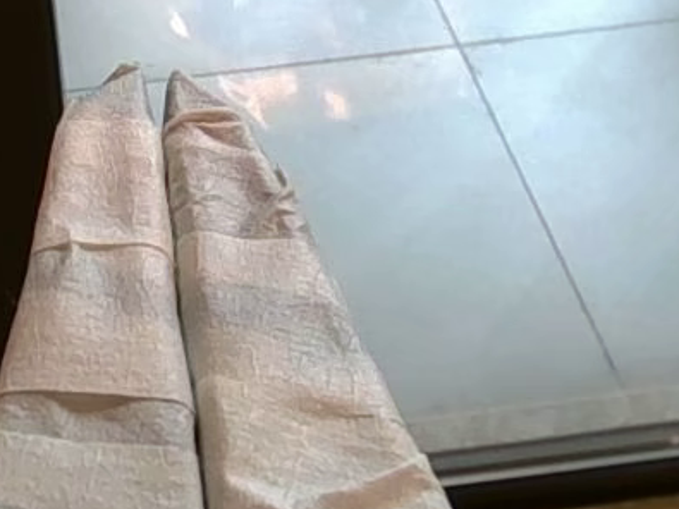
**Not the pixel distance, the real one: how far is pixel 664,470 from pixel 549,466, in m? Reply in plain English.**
The actual distance between pixel 664,470 and pixel 549,466 is close to 0.136 m.

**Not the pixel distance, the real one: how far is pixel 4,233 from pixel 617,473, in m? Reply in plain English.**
The actual distance between pixel 4,233 and pixel 617,473 is close to 0.813 m.

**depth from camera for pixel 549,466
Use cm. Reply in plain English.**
The camera is separated from pixel 549,466 by 127.8 cm.

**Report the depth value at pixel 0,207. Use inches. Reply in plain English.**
The depth of pixel 0,207 is 27.5 in.

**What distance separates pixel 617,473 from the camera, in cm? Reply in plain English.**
In this image, the depth of pixel 617,473 is roughly 131.0 cm.

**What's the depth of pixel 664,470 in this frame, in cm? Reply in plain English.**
Pixel 664,470 has a depth from the camera of 133.2 cm.

